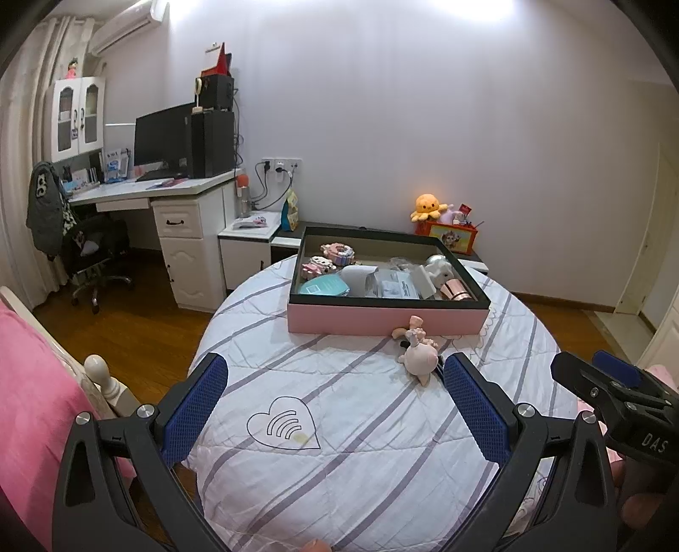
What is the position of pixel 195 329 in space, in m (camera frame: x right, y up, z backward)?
(-0.746, -0.271, -1.268)

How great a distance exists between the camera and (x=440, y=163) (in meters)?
1.347

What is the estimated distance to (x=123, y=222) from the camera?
1.446m

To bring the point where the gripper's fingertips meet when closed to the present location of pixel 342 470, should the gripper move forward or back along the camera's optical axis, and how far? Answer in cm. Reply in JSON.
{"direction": "forward", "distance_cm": 5.1}

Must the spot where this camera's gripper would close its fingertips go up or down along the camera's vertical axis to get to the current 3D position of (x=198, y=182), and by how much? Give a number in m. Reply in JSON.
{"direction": "up", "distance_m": 0.514}

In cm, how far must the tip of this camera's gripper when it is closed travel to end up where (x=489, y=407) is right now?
8.2

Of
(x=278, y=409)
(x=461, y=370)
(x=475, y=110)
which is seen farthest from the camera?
(x=475, y=110)

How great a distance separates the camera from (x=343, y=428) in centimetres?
22.0

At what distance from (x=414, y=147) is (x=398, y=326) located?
52.86 inches

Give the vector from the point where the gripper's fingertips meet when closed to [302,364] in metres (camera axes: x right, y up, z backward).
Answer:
(-0.034, -0.062, -0.156)

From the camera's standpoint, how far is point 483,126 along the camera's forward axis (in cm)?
118.0

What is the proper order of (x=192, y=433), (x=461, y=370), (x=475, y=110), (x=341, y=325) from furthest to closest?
(x=475, y=110) > (x=341, y=325) > (x=461, y=370) > (x=192, y=433)

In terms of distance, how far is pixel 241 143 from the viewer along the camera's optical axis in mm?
1389

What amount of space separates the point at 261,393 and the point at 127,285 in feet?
6.335

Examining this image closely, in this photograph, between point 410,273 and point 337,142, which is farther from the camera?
point 337,142

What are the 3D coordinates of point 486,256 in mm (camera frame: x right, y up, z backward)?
(1064, 163, -1594)

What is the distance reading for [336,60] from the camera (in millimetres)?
1098

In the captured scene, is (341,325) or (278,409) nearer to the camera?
(278,409)

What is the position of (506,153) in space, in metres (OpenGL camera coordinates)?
(1.088, 0.791, -1.234)

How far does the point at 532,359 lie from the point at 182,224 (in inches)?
53.98

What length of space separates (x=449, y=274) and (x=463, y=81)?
4.680 feet

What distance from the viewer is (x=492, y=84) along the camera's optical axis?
102.4cm

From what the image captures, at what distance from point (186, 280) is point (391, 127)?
1433 millimetres

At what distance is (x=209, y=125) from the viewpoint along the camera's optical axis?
1.057 metres

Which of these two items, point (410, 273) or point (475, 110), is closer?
point (410, 273)

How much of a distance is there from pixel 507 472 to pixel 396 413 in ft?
0.710

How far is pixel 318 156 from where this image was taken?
1407 millimetres
